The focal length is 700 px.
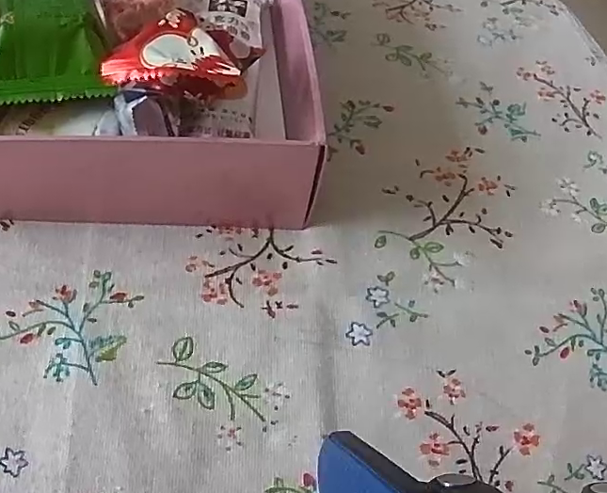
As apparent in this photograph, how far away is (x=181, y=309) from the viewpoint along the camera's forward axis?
246 mm

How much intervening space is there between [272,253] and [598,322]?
0.14m

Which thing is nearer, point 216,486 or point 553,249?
point 216,486

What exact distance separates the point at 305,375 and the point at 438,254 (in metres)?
0.08

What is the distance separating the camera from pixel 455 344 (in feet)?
0.83

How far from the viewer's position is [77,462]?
204mm

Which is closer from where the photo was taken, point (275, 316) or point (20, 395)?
point (20, 395)

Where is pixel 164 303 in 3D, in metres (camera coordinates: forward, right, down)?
(0.246, -0.049, 0.020)

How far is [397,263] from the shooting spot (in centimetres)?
27.2

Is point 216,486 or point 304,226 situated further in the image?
point 304,226

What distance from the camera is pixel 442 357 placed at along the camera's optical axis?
24.8 cm

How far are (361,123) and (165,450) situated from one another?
0.18 meters

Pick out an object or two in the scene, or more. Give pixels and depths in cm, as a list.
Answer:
- pink box (19,186): 24.3 cm

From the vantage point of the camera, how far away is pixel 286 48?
1.041ft

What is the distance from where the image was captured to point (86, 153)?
0.768 ft

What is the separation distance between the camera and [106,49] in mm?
269

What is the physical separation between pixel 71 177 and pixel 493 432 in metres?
0.17

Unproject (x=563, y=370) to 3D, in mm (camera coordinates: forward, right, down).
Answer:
(252, 100, 45)
